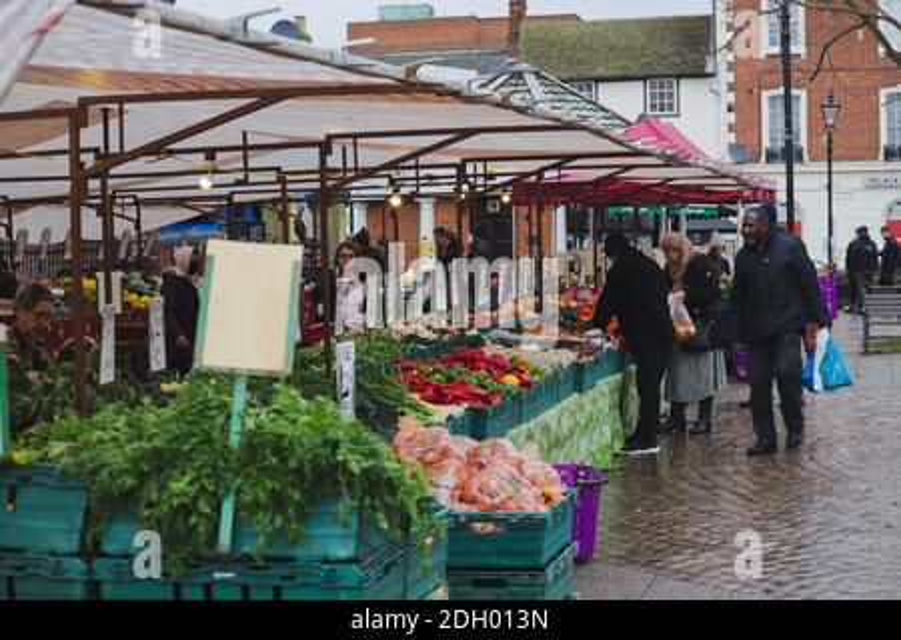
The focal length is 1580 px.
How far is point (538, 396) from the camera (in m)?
9.891
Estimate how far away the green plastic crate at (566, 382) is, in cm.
1088.3
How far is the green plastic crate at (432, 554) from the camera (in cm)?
539.8
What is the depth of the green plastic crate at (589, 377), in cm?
1146.9
